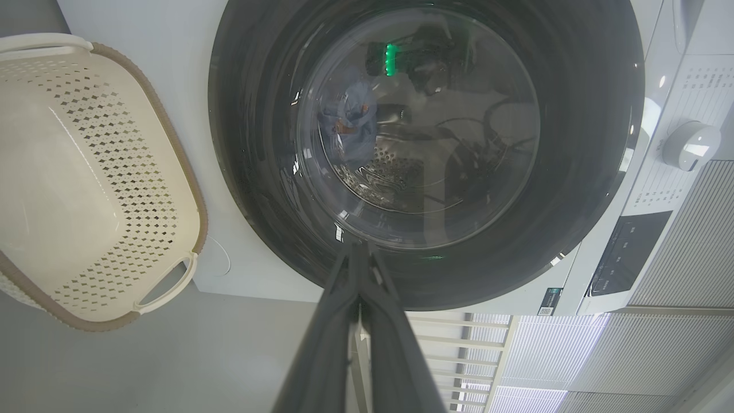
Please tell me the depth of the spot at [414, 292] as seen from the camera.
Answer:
approximately 15.5 in
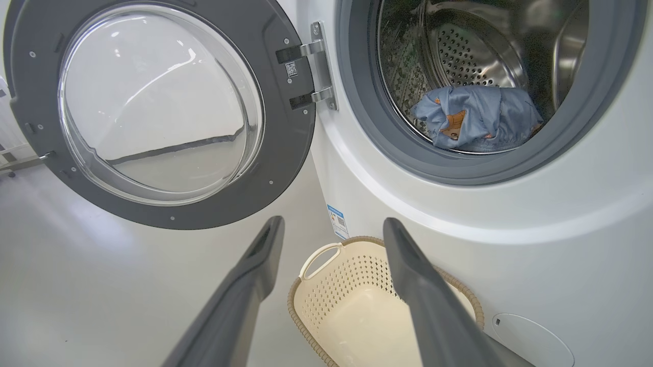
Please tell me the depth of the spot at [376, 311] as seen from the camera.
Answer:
approximately 19.8 in
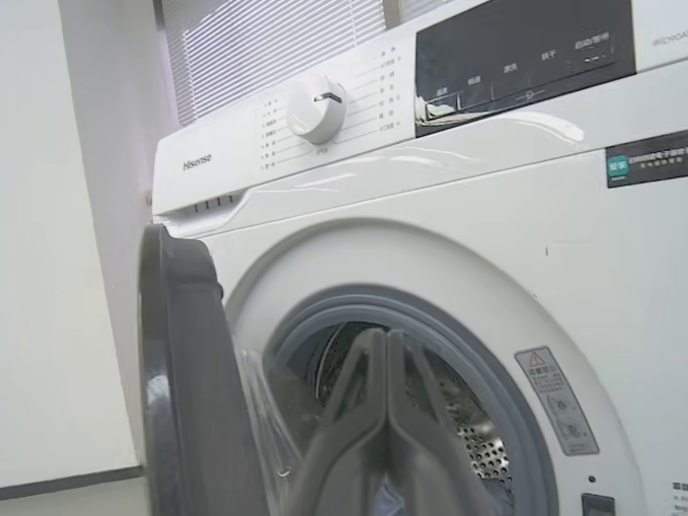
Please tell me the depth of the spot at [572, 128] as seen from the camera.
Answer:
approximately 10.6 in
